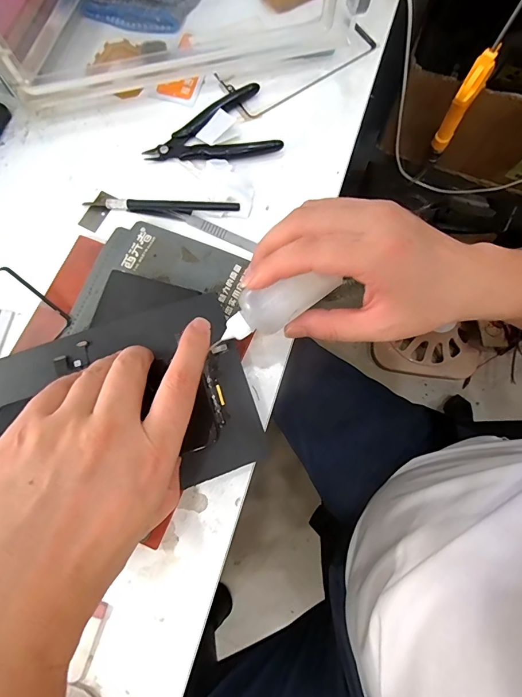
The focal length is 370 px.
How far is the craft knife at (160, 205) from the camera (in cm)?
31.9
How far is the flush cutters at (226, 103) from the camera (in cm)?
33.5
